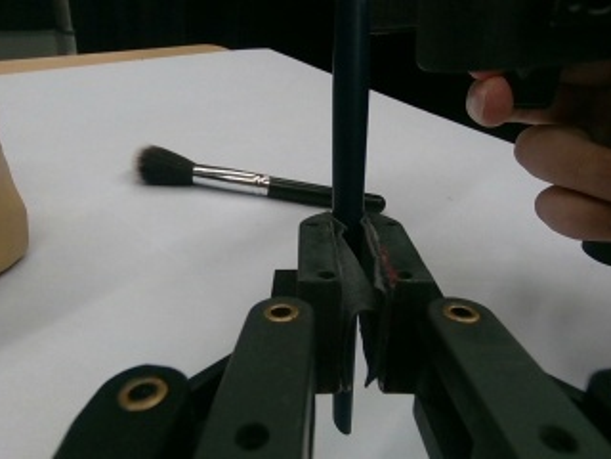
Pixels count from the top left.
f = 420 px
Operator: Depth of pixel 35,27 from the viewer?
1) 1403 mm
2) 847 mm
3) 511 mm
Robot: 1
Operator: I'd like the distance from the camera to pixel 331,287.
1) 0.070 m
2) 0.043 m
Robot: 1
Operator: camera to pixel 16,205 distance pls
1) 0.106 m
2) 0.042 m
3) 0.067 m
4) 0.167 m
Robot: 4
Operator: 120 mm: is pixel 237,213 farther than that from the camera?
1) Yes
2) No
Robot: 1
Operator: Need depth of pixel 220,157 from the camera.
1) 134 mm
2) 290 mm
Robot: 2
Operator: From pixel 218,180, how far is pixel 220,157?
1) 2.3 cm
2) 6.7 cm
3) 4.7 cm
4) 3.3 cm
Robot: 3
